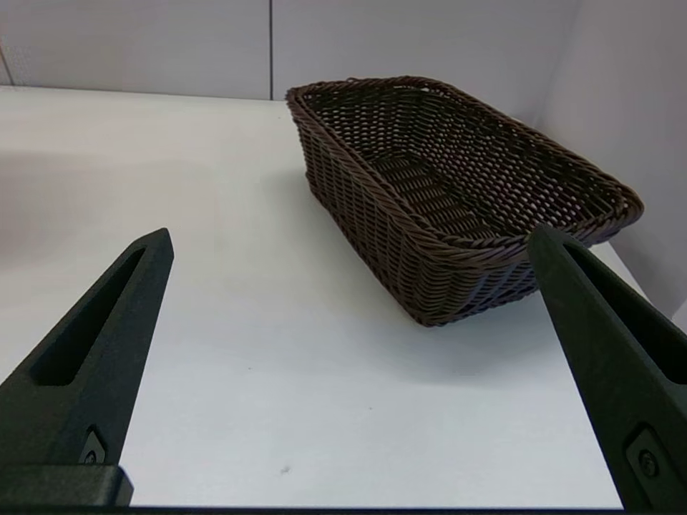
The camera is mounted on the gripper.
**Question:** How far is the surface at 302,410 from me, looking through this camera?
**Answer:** Around 11.9 in.

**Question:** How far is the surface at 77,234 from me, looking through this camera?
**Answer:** Around 16.8 in.

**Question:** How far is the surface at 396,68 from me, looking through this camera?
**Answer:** Around 27.4 in.

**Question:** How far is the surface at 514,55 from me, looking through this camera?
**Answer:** Around 27.1 in.

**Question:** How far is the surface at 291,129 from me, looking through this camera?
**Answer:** Around 25.7 in.

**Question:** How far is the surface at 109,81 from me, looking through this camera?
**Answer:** Around 27.3 in.

